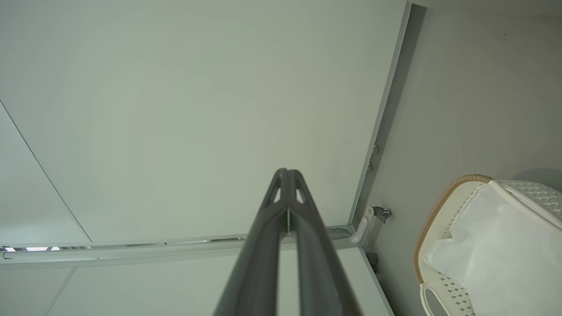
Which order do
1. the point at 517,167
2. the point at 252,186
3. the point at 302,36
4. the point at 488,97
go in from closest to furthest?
the point at 517,167
the point at 488,97
the point at 302,36
the point at 252,186

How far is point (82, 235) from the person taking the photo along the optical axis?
914 mm

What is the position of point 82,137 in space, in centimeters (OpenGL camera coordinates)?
(-66.0, 11.8, -68.3)

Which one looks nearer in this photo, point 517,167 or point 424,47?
point 517,167

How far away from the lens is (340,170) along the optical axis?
2.983 ft

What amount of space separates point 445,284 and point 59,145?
119.0cm

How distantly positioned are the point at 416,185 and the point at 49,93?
3.848ft

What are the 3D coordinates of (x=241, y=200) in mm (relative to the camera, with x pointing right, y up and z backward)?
(-175, -115, -927)

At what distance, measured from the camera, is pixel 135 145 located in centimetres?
72.7

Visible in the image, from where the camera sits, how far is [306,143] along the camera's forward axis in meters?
0.816

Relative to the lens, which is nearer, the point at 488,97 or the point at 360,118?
the point at 488,97

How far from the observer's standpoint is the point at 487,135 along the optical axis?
0.472m

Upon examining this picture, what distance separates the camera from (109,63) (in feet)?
1.899

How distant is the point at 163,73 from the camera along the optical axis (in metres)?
0.617

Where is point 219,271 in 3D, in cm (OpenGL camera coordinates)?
(-25.9, -40.8, -88.2)

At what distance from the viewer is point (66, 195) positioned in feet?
2.647

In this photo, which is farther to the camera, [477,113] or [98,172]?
[98,172]

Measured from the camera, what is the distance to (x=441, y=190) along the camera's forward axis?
611 mm

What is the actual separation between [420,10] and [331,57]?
0.296 metres

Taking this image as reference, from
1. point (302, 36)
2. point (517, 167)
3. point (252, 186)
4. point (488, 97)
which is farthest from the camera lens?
point (252, 186)

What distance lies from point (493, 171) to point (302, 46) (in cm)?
58.0

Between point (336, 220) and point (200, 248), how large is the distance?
66.9cm

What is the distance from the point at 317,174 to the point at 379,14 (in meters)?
0.564
